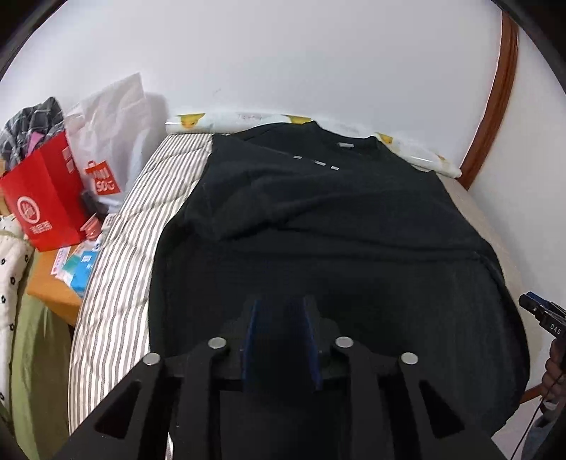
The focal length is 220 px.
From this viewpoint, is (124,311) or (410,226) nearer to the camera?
(124,311)

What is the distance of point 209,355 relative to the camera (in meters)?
0.069

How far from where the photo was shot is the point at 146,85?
33.6 centimetres

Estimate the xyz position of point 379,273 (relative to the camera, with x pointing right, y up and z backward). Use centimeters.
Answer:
(11.4, -3.1, -23.1)

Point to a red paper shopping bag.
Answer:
[46,208]

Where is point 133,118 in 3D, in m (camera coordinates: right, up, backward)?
(-0.309, 0.272, -0.325)

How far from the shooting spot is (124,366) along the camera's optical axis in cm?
12.9

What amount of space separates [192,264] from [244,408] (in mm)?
137

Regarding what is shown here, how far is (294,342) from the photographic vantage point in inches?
6.66

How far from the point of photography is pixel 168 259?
19.0 cm

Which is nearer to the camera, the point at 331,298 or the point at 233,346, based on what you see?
the point at 233,346

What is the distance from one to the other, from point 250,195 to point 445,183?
62.4cm

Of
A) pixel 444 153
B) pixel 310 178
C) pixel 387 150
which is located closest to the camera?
pixel 310 178

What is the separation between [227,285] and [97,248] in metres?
0.405

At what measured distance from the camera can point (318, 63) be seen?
1.180ft

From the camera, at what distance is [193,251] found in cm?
20.7

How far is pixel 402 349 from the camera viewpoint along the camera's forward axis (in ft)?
0.565

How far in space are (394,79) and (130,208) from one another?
636 mm

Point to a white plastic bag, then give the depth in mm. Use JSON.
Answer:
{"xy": [113, 141], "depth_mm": 312}
